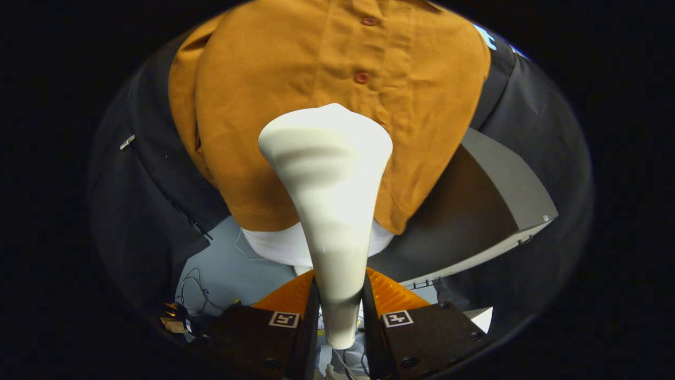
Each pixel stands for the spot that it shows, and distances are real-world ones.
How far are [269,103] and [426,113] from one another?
0.177 meters

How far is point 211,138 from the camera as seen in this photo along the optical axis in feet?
0.504

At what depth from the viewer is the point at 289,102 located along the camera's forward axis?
0.515ft

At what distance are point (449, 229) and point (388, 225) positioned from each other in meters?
0.113

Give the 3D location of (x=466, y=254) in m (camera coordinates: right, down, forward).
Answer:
(0.187, 0.105, 0.187)

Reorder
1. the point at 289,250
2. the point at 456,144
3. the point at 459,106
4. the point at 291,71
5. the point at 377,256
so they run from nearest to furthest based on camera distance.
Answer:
the point at 291,71, the point at 459,106, the point at 456,144, the point at 289,250, the point at 377,256

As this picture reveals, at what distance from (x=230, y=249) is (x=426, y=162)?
4.271 feet

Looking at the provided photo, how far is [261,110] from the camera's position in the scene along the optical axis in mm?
154

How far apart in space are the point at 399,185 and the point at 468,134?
8.48 inches

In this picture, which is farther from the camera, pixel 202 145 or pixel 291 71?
pixel 202 145

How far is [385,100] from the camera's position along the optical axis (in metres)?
0.162

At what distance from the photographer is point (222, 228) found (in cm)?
108.1

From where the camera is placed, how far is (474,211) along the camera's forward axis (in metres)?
0.181

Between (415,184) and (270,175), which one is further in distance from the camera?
(415,184)

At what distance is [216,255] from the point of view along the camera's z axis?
958 millimetres

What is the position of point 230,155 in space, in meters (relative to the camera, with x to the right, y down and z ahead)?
(-0.127, -0.048, 0.175)

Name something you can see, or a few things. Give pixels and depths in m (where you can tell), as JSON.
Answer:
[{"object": "mustard-orange woven shirt", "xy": [262, 104], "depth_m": 0.150}, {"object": "grey flat panel", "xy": [498, 195]}, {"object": "white rounded form", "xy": [273, 246], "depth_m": 0.321}]

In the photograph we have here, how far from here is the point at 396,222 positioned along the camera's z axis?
0.976 ft
